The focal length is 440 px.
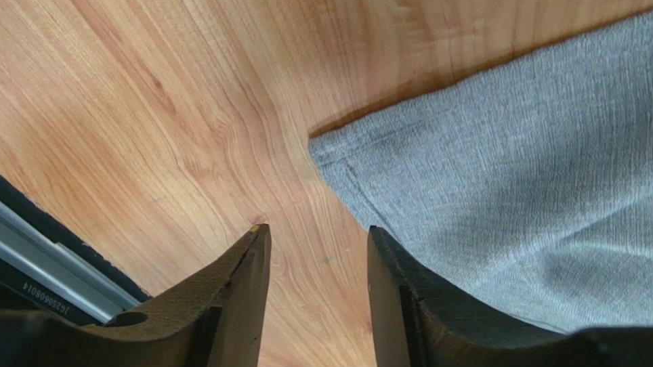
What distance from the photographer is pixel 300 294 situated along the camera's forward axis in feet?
0.815

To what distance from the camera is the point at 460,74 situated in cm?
13.6

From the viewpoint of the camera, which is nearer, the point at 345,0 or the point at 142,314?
the point at 142,314

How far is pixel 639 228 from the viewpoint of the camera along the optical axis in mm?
185

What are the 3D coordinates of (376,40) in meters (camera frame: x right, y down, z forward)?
(0.015, -0.042, 0.127)

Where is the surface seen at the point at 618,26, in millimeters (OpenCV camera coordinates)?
(82, -44, 124)

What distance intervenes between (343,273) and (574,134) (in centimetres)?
12.8

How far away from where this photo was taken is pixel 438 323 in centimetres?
7.0

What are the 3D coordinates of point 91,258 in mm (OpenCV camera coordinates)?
(-127, 41, 234)

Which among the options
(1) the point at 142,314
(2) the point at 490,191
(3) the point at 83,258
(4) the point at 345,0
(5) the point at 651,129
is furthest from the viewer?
(3) the point at 83,258

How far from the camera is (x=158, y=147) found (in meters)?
0.160

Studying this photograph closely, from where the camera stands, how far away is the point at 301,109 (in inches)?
5.78

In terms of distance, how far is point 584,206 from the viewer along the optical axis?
16.8 cm

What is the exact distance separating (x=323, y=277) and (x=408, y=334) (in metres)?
0.159

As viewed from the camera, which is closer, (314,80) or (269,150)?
(314,80)

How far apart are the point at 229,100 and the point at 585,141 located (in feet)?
0.403

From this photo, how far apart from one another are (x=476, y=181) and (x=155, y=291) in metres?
0.183

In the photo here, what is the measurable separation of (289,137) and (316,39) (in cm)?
4.0

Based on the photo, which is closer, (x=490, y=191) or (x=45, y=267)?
(x=490, y=191)

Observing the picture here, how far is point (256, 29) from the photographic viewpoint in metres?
0.124

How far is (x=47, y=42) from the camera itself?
12.7 cm

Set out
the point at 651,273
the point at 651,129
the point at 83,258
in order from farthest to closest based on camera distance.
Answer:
1. the point at 83,258
2. the point at 651,273
3. the point at 651,129

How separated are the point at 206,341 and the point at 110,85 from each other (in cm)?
10.6
